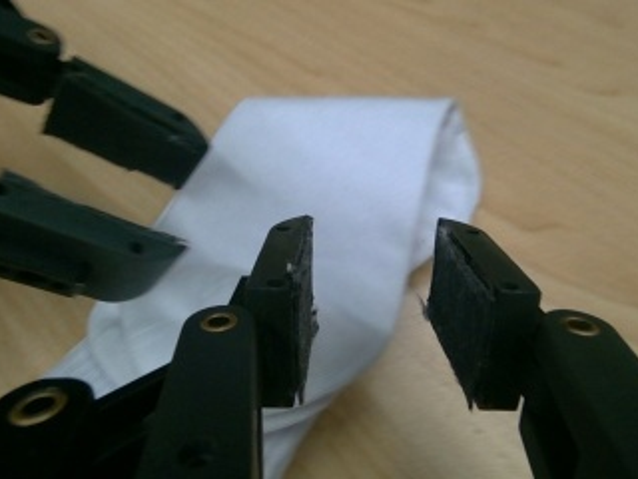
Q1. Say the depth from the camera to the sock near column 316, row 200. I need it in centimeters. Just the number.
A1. 15.2

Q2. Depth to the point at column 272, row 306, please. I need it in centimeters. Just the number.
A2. 7.4

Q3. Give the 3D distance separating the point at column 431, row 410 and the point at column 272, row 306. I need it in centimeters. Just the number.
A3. 8.7

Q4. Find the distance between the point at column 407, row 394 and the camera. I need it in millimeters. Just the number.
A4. 138

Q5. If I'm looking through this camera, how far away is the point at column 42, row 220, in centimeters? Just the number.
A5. 9.2

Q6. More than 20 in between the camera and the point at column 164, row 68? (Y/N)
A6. N

